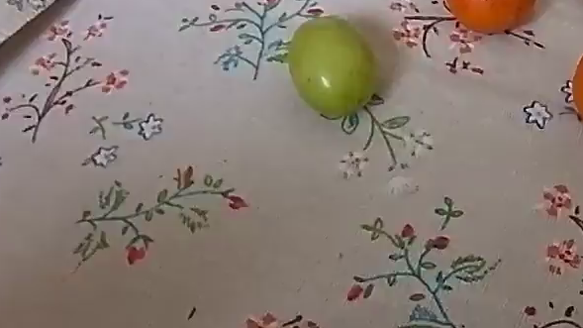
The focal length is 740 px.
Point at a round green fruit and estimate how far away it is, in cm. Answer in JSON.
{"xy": [330, 59], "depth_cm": 22.9}
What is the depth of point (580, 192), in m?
0.216
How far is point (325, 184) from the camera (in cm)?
22.9
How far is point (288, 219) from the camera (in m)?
0.224
